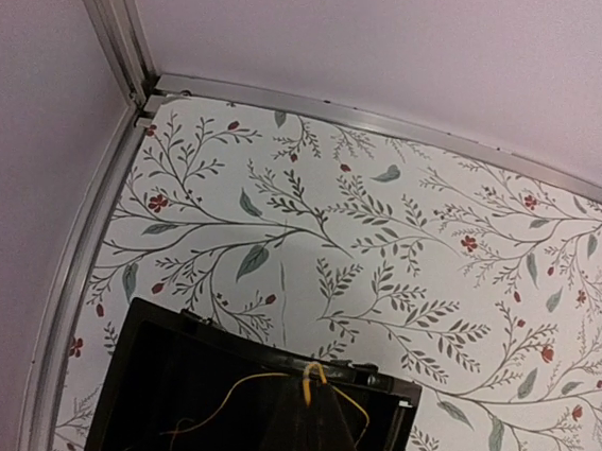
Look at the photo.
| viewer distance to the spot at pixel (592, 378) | 249 millimetres |
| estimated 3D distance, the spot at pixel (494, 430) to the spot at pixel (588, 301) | 163 millimetres |
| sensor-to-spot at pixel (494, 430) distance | 232 millimetres |
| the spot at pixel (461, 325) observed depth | 261 millimetres |
